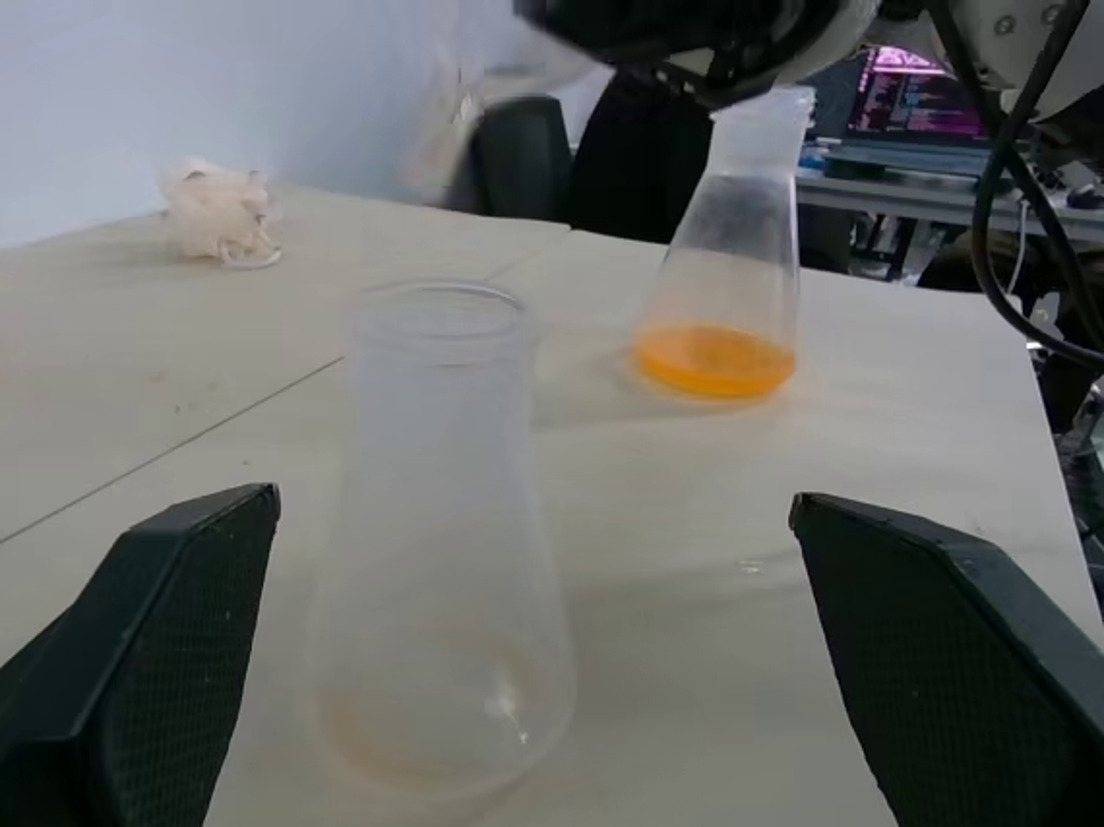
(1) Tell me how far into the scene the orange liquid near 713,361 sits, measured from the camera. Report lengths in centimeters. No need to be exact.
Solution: 43 cm
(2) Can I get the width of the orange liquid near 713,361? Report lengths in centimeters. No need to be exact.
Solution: 4 cm
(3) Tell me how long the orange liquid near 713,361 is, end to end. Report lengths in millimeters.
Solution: 90 mm
